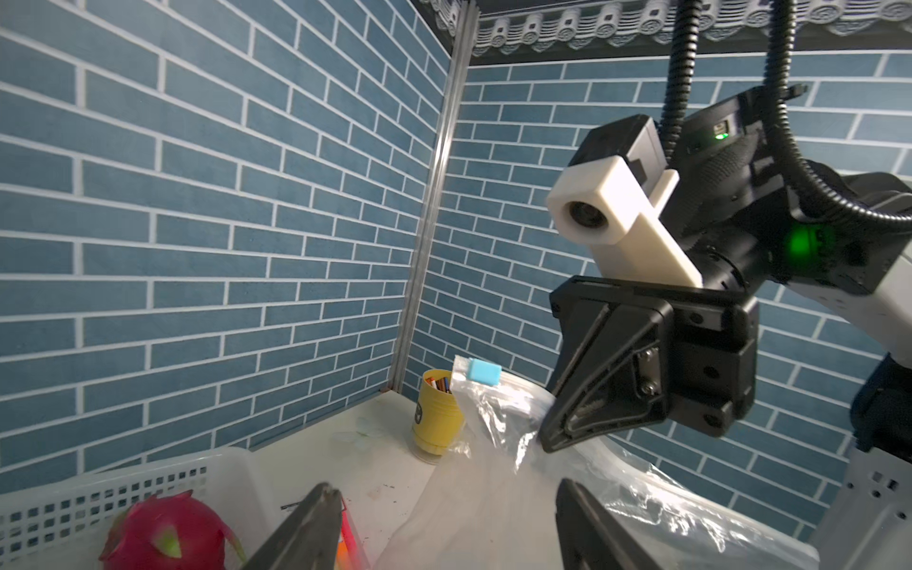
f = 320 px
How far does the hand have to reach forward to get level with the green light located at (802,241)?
About 13.1 cm.

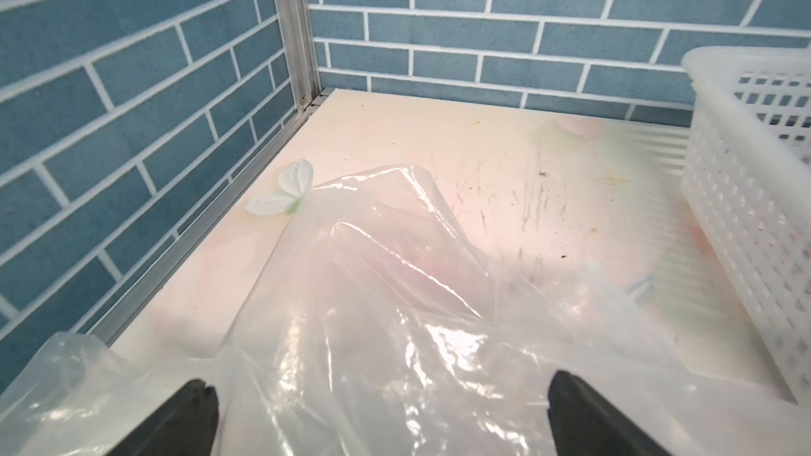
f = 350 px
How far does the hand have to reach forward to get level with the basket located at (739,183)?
About 13.3 cm.

